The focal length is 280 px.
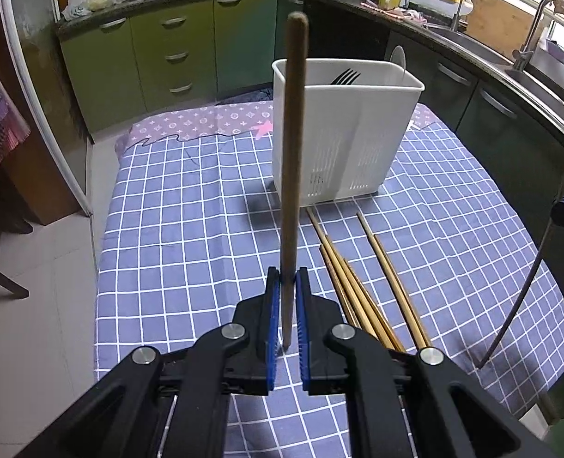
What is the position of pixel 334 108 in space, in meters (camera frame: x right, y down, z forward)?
(0.045, -0.103, 0.227)

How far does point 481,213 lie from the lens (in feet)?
1.15

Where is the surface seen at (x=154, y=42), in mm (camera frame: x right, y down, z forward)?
(-706, -996, 1185)

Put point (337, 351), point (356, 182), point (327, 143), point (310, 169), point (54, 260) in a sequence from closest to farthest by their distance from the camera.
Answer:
point (337, 351) < point (327, 143) < point (310, 169) < point (356, 182) < point (54, 260)

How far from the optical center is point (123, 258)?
281mm

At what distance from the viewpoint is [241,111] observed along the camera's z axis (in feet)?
1.47

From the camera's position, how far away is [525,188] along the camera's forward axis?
62.4 cm

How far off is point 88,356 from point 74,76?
1.38 metres

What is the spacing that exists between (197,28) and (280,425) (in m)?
1.71

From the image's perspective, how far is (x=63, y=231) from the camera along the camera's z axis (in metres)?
1.10

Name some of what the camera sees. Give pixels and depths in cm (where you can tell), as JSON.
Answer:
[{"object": "table", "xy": [178, 227], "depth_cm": 31.0}, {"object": "white slotted utensil holder", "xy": [345, 131], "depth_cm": 25.2}, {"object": "black fork", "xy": [345, 76], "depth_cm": 25.9}, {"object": "wooden chopstick", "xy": [294, 162]}, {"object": "sink counter", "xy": [542, 75]}]

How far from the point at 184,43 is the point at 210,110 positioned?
1248mm

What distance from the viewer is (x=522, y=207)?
2.147 ft

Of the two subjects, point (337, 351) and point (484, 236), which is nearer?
point (337, 351)

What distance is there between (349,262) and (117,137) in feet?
5.77

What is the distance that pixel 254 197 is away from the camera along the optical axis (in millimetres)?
342

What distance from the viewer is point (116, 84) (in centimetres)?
125.8
